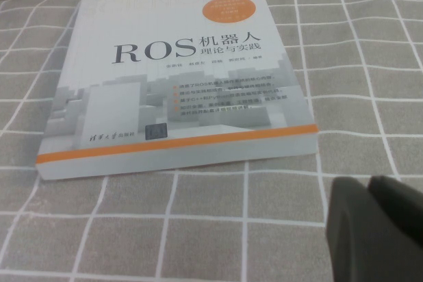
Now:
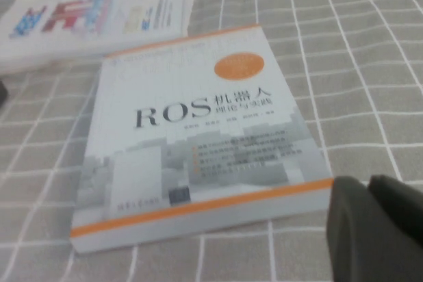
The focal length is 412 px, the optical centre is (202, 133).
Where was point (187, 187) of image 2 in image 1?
[165, 124]
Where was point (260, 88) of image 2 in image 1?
[249, 33]
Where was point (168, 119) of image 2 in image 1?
[150, 57]
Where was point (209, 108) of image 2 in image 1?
[194, 49]
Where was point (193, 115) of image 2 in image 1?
[177, 54]
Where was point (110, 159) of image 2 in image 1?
[85, 92]
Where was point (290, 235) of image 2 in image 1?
[267, 177]
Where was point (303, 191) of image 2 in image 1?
[284, 134]
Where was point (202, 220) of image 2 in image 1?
[178, 157]
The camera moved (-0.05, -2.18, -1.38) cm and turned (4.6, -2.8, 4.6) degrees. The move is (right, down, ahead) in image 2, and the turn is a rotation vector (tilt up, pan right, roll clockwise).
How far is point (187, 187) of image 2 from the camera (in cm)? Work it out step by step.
Match in image 1: (165, 124)
Lens distortion: small
With the camera's turn undone = (165, 124) rotated by (-4.6, 2.8, -4.6) degrees = (186, 159)
Parallax in y = 159 - 187 = -28 px
Pixels from centre = 159 - 133 = 26 px
Depth = (focal length * move down - pixels from centre * move ahead) / parallax = (412 * (-2.18) - 26 * (-1.38)) / (-28) = (-898.16 - (-35.88)) / (-28) = -862.28 / (-28) = 30.8 cm
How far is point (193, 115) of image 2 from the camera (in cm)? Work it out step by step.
Match in image 1: (177, 54)
Lens distortion: small
With the camera's turn undone = (177, 54) rotated by (-4.6, 2.8, -4.6) degrees = (192, 89)
Parallax in y = 89 - 115 = -26 px
Pixels from centre = 89 - 133 = -44 px
Depth = (focal length * move down - pixels from centre * move ahead) / parallax = (412 * (-2.18) - (-44) * (-1.38)) / (-26) = (-898.16 - 60.72) / (-26) = -958.88 / (-26) = 36.9 cm
